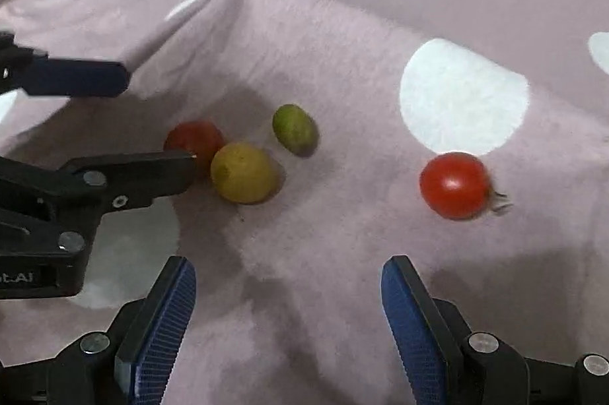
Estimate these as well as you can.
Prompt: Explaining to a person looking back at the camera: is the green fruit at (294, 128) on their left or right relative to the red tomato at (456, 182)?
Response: right

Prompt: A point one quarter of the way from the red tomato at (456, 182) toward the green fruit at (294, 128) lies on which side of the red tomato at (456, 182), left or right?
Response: left

